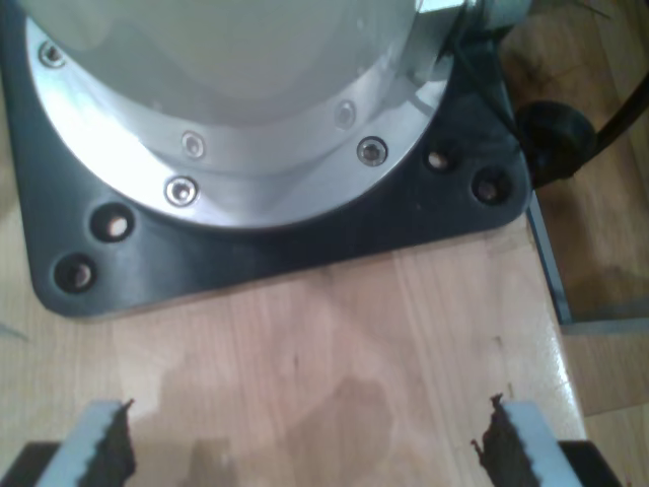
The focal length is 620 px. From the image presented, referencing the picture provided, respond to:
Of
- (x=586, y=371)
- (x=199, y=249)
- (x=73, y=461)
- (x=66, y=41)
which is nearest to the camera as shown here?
(x=66, y=41)

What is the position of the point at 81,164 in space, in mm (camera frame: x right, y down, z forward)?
(-69, -23, 175)

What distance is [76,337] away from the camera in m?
0.185

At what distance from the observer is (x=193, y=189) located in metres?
0.161

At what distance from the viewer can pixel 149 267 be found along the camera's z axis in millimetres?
183

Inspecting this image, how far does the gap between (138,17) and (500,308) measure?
5.80 inches

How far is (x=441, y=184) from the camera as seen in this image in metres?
0.190

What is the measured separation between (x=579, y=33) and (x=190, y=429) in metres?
1.000

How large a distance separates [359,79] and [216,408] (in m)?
0.116

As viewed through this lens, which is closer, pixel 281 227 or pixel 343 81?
pixel 343 81

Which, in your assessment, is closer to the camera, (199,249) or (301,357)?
(199,249)

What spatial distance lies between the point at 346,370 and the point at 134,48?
5.01 inches

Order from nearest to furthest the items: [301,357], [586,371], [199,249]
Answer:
[199,249]
[301,357]
[586,371]

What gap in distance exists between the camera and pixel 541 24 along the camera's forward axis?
0.988 meters

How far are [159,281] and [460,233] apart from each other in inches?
3.60

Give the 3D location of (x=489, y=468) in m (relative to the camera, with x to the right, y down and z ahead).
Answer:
(0.034, 0.045, 0.129)

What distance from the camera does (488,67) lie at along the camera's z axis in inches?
7.69

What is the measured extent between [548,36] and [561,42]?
0.023 metres

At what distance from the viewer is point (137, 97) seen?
9.9 cm

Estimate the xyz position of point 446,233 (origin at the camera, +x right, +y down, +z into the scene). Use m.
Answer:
(0.037, -0.004, 0.188)

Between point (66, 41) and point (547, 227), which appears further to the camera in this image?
point (547, 227)

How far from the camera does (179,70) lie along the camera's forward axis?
87 millimetres

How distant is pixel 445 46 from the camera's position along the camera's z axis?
141 mm
